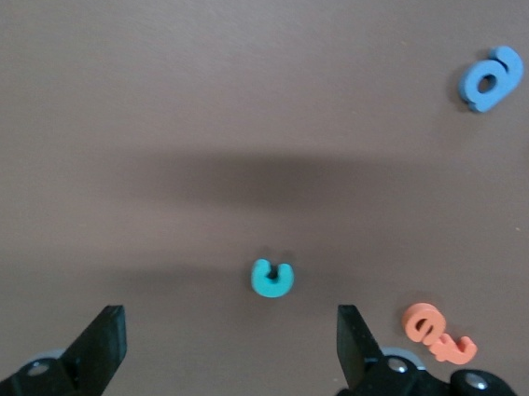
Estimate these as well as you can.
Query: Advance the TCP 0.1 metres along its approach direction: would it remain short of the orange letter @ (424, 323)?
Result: no
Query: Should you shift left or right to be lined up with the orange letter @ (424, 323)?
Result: right
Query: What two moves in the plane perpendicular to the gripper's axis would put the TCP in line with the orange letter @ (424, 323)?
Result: 0.121 metres to the right and 0.040 metres down
